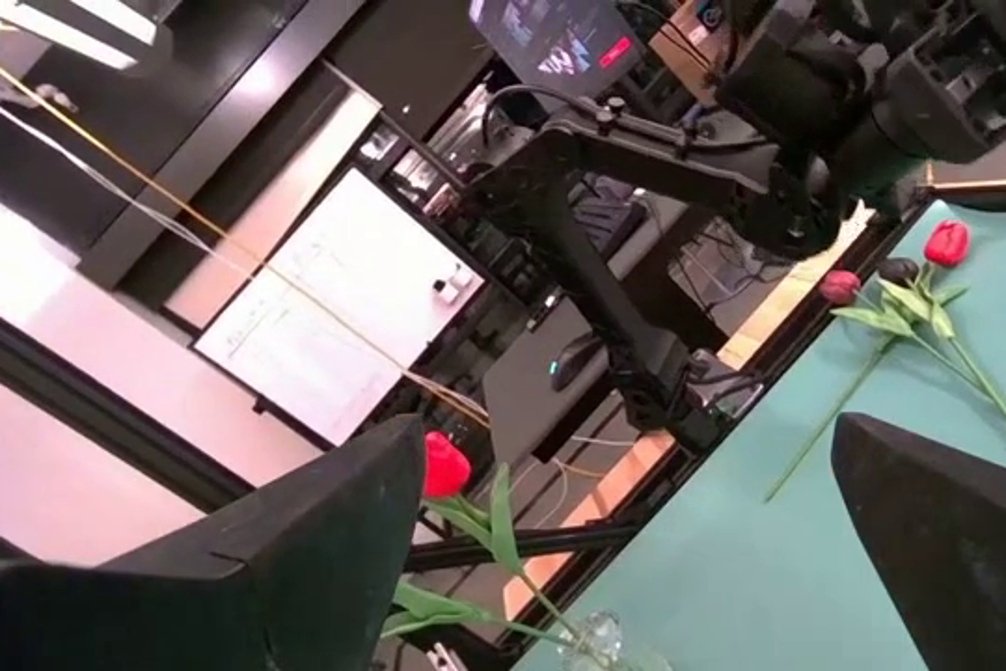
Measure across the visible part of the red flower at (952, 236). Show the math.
Physical span: about 4.8 cm
Endpoints: (939, 264), (960, 222)
Span in the image = sqrt((960 - 939)^2 + (264 - 222)^2) = 47 px
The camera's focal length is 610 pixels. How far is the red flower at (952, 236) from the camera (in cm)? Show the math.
Depth = focal length * physical span / span in the image = 610 * 4.8 / 47 = 62.3 cm
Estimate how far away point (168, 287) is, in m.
3.212
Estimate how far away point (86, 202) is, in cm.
307.4
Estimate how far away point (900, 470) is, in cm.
8.8
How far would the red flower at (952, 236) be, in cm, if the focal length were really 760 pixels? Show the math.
Depth = focal length * physical span / span in the image = 760 * 4.8 / 47 = 77.6 cm
